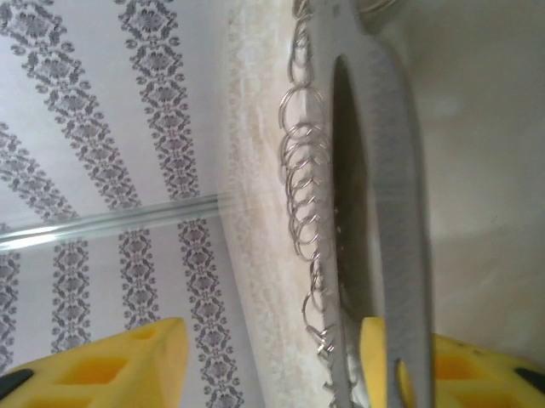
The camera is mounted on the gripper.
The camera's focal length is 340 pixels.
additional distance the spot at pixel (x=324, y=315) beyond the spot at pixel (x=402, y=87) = 10 centimeters
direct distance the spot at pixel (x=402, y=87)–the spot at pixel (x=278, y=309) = 26 centimeters
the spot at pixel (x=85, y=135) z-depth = 56 centimeters
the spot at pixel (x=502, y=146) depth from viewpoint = 6 centimeters
